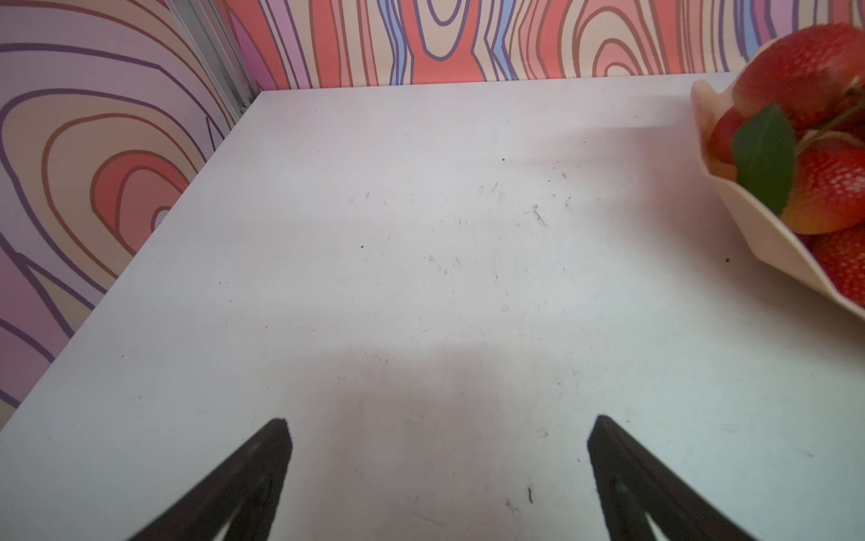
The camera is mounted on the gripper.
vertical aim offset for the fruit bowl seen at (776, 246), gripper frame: up 1.3 inches
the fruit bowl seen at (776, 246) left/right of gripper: right
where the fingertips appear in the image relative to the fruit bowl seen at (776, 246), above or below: below
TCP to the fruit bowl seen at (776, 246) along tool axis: 2.6 inches
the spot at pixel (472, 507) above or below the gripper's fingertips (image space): below
